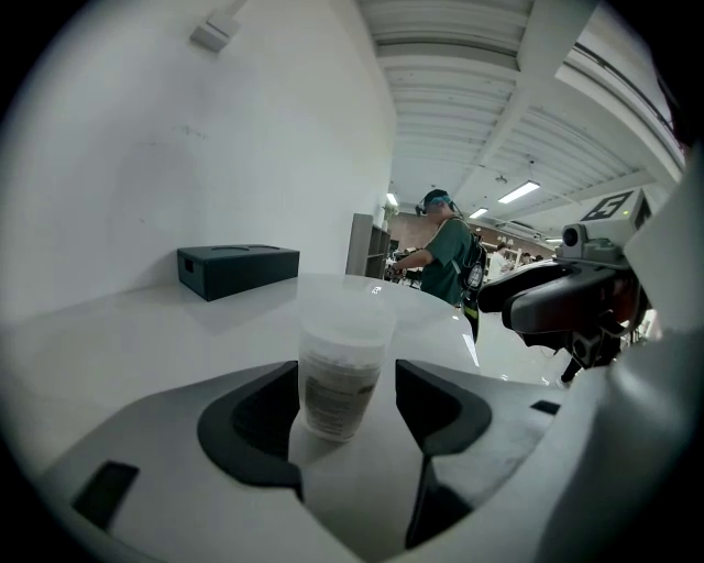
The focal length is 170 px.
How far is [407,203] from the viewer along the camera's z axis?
3.977 metres

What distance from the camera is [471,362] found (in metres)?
0.174

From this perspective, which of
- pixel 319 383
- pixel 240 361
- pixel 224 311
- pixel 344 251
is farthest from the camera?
pixel 344 251

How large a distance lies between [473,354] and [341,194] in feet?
2.867

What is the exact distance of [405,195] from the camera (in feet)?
12.712

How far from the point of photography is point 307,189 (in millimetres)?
577

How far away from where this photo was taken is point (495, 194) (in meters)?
2.555

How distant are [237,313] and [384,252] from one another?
1.486 metres

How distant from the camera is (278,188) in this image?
1.495 ft

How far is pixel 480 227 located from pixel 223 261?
5.033 metres

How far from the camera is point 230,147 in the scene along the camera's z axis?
0.274 meters

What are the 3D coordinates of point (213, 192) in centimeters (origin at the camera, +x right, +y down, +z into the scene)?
(-30.7, -19.7, 28.4)

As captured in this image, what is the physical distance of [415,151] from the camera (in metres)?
2.245

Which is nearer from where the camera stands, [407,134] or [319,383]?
[319,383]

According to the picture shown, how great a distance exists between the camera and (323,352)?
71mm

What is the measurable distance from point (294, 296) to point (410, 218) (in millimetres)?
4351

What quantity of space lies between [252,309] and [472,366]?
31.6cm

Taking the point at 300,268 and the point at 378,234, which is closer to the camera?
the point at 300,268

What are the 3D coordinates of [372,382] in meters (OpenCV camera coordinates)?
(0.011, 0.051, 0.076)

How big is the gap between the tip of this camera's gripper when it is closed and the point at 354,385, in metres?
0.038

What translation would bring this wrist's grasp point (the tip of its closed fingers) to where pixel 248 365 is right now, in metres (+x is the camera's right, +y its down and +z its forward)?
(-0.106, 0.028, 0.023)

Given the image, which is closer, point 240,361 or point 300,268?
point 240,361

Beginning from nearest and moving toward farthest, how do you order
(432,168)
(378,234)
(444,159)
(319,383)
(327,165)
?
1. (319,383)
2. (327,165)
3. (378,234)
4. (444,159)
5. (432,168)

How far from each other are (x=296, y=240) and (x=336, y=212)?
321mm

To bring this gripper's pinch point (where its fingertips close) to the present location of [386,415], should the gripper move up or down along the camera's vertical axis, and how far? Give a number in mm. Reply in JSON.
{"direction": "down", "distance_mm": 53}

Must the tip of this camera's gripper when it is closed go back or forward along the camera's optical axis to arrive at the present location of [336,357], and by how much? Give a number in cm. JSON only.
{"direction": "back", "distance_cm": 4.0}

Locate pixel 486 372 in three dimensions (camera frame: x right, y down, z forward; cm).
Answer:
(165.1, 112.0, 153.6)
